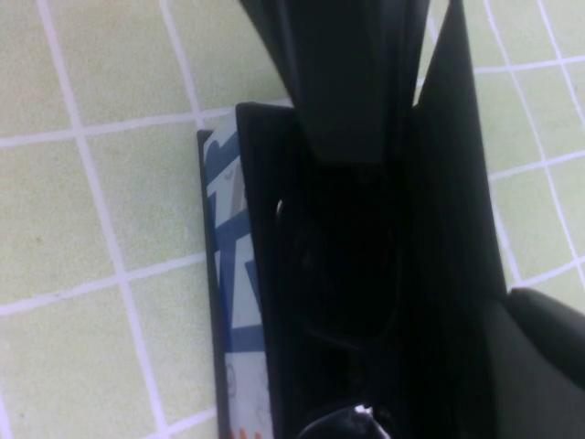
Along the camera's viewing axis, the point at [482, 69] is 262 millimetres out.
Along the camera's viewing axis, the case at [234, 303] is 168 millimetres out.
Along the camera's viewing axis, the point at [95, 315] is 172 millimetres out.
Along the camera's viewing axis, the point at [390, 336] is 157 millimetres out.
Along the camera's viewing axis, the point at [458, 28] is 111 millimetres out.
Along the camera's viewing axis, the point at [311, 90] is 121 millimetres out.
